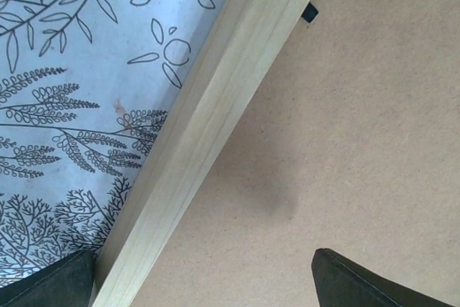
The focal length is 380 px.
<question>Which way is the leaf-print cloth @ (x=6, y=86), left or right of the gripper jaws?</question>
<answer>Left.</answer>
<question>Could you estimate how far the leaf-print cloth @ (x=6, y=86) is from the camera?</question>
<answer>~10.3 cm.</answer>
